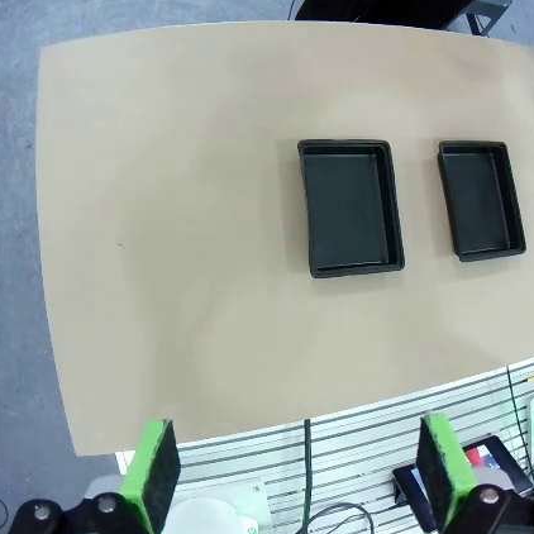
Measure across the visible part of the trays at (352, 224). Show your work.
True span ≈ 19.1 cm
Edge pixels: (345, 140), (357, 274)
Span in the image = sqrt((357 - 345)^2 + (274 - 140)^2) = 135 px
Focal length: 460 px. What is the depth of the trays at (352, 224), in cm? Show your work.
Depth = focal length * true span / span in the image = 460 * 19.1 / 135 = 65.1 cm
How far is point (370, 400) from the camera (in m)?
0.646
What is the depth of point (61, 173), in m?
0.549
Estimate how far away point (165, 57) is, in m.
0.586
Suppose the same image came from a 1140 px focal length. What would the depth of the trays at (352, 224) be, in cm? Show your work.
Depth = focal length * true span / span in the image = 1140 * 19.1 / 135 = 161.3 cm
